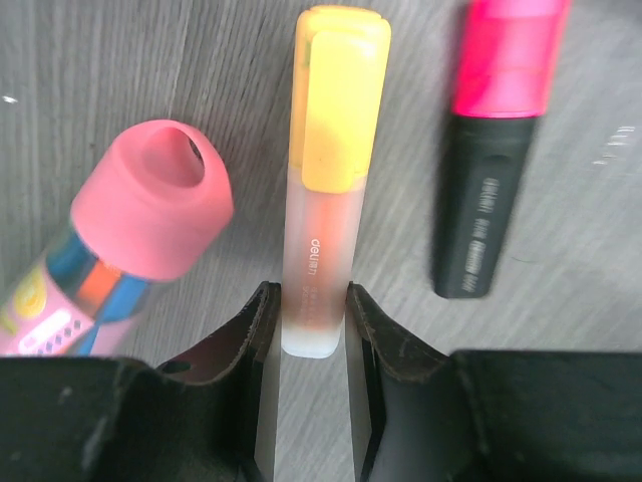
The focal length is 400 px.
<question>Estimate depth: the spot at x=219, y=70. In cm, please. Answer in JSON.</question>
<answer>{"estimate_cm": 12.8}</answer>
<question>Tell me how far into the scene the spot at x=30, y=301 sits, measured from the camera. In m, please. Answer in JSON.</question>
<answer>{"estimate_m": 0.128}</answer>
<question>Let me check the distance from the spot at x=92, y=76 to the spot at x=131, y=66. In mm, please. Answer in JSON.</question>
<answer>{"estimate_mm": 14}</answer>
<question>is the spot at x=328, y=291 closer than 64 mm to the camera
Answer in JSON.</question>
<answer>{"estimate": false}</answer>
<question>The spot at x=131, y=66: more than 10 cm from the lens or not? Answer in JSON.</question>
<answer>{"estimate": true}</answer>
